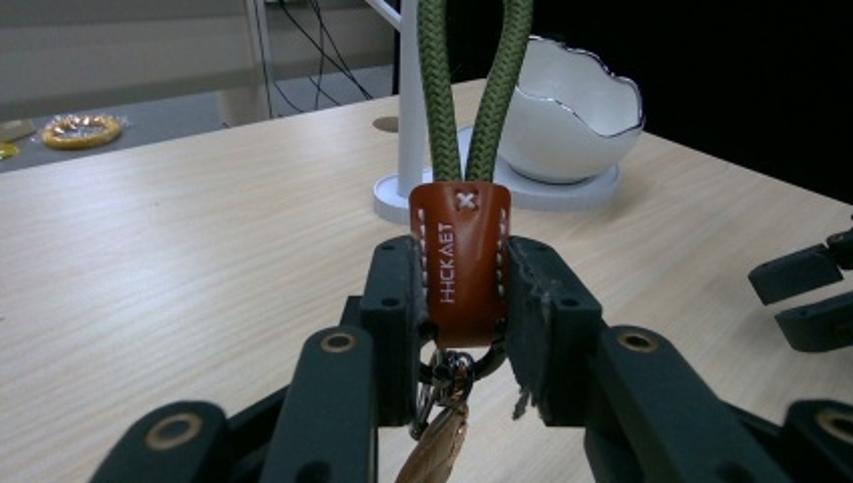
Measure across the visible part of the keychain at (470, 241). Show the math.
Physical size ≈ 2.1 cm
Opposite edges: (415, 239), (505, 243)
Size in pixels = √((505 - 415)² + (243 - 239)²) = 90 px
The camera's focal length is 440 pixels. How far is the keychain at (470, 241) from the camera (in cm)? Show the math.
Distance from the camera = focal length · physical size / size in pixels = 440 · 2.1 / 90 = 10.3 cm
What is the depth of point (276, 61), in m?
1.63
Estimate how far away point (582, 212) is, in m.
0.38
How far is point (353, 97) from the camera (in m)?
2.21
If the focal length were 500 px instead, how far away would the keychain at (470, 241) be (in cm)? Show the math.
Distance from the camera = focal length · physical size / size in pixels = 500 · 2.1 / 90 = 11.7 cm
